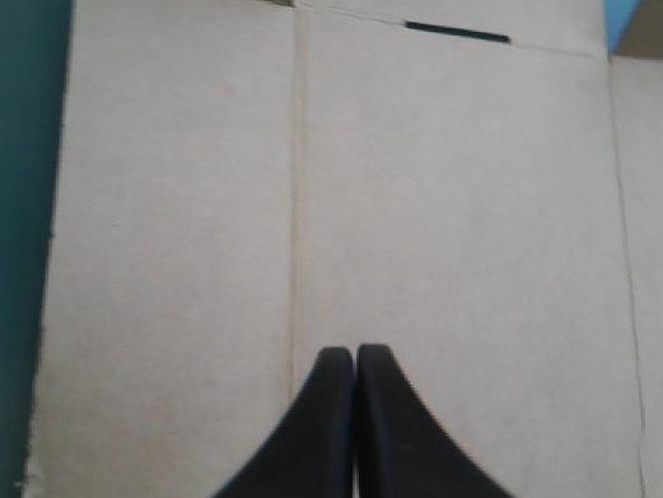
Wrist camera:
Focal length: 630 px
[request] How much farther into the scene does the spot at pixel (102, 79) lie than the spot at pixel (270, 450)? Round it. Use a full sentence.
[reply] How much farther the spot at pixel (102, 79) is than the spot at pixel (270, 450) from the camera: 20 centimeters.
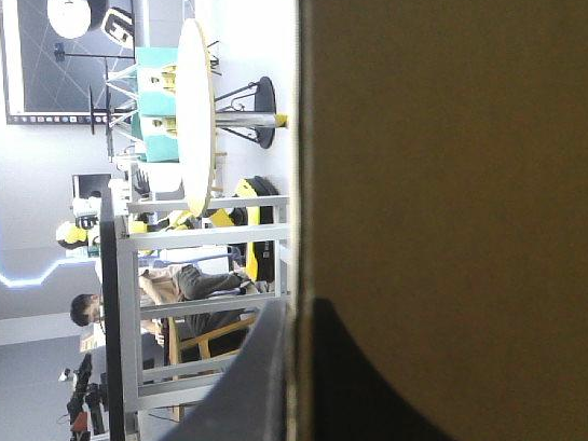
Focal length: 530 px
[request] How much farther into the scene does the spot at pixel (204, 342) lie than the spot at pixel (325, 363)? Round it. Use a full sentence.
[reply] How much farther the spot at pixel (204, 342) is than the spot at pixel (325, 363) from the camera: 308 centimeters.
